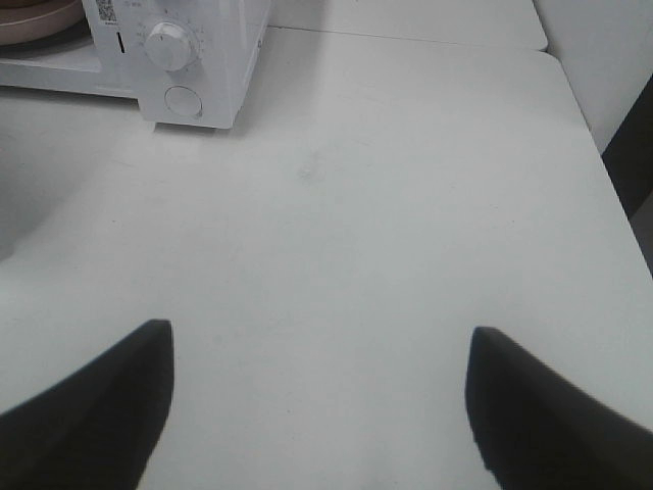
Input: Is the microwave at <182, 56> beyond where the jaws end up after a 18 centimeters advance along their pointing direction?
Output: Yes
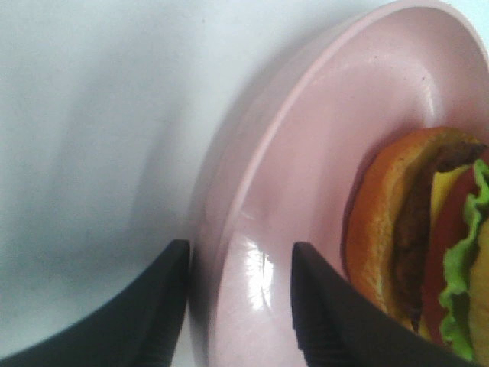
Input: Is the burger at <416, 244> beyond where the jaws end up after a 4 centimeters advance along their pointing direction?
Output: No
